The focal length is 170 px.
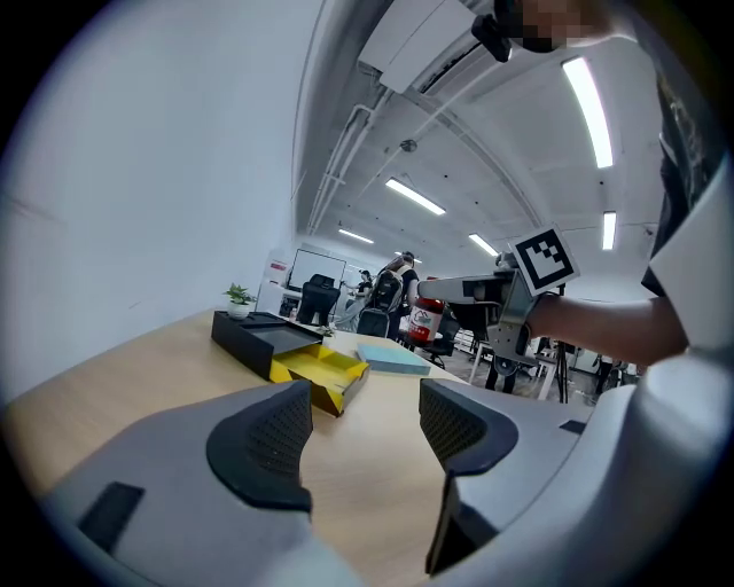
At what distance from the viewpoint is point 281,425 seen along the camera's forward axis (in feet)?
0.20

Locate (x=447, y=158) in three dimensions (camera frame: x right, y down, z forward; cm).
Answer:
(142.8, -240.2, 245.2)

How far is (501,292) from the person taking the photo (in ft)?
0.57

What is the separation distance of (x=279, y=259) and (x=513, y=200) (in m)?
4.50

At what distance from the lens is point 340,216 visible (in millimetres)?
5359

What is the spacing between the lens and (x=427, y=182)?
3.30 m

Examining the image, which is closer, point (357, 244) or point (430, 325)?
point (430, 325)

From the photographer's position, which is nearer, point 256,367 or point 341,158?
point 256,367

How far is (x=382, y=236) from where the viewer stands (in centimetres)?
557.0

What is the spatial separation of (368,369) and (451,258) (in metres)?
6.13

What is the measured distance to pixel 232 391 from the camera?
0.24 m

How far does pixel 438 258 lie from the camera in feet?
19.06

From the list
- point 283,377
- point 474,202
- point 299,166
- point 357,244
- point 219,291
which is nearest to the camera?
point 283,377

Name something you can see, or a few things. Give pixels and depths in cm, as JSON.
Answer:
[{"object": "held bottle", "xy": [427, 318], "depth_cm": 23.4}, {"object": "box", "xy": [279, 345], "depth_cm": 36.5}]

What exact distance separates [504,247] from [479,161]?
11.403ft

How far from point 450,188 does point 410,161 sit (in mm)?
1102

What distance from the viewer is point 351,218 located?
17.632 ft

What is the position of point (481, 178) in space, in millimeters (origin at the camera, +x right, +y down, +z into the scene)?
(2163, -2203, 2585)
